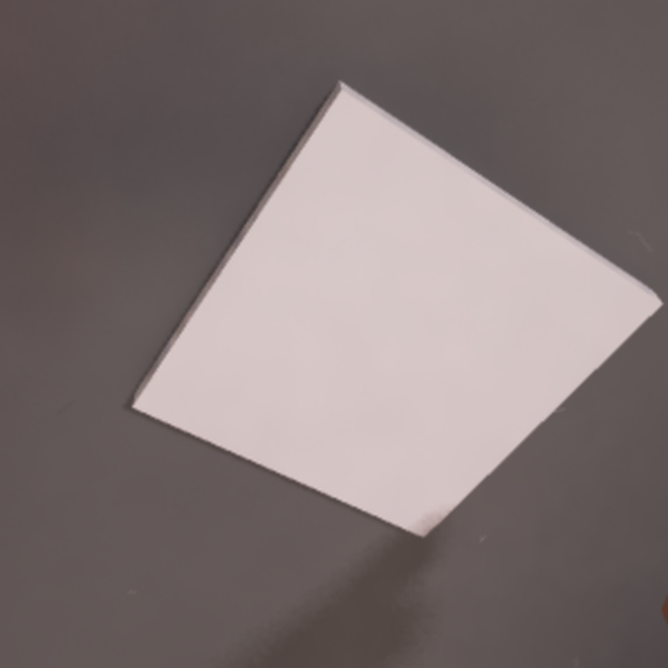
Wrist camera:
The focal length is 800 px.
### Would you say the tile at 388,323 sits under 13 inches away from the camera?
Yes.

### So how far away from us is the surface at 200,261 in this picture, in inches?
About 5.3 inches.

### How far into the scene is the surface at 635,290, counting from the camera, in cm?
About 13.8 centimetres.

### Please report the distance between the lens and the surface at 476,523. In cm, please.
About 17.3 centimetres.

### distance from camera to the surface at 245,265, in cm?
About 13.0 centimetres.

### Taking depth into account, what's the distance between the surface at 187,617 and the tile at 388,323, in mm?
About 94 millimetres.

